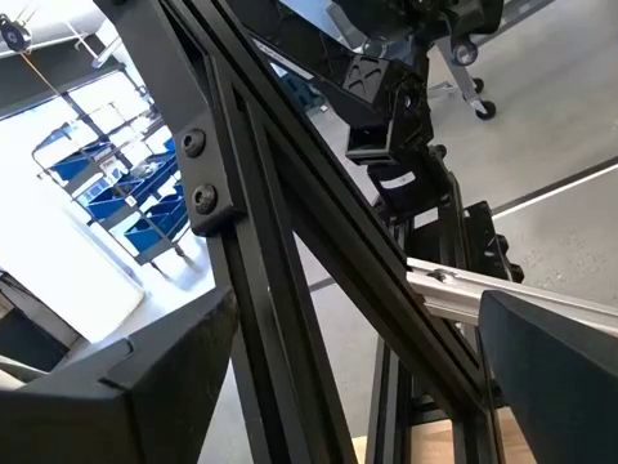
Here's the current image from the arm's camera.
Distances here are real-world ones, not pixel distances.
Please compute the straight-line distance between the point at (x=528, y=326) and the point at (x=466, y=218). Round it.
34 centimeters
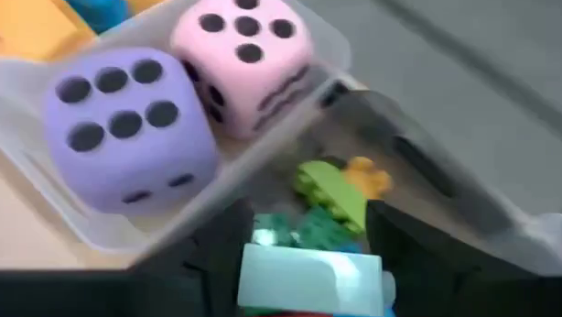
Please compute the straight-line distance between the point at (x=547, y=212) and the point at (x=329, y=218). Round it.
24 centimeters
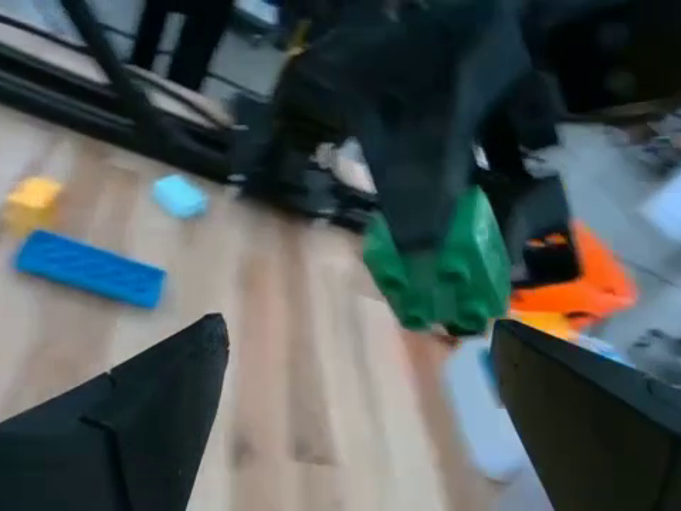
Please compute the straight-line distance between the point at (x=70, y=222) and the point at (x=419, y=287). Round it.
33 centimeters
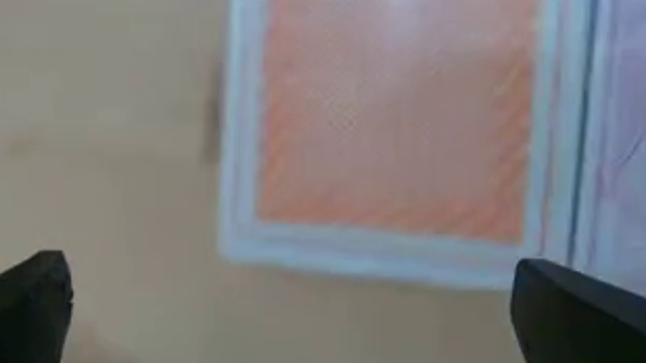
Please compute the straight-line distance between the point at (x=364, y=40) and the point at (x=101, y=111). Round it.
7 centimeters
